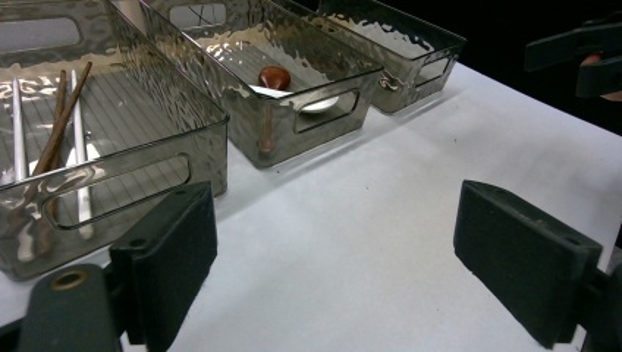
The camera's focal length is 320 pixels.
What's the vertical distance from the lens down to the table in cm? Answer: 21.1
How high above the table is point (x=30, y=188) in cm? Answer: 7.2
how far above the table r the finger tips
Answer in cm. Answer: 13.0
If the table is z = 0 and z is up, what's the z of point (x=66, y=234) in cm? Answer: 3.0
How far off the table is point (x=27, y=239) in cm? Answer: 3.8
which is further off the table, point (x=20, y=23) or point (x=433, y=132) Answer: point (x=20, y=23)
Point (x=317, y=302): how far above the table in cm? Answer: 0.0
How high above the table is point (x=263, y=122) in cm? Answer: 5.5
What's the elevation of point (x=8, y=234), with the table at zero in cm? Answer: 4.6
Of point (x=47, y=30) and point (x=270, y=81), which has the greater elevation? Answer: point (x=47, y=30)
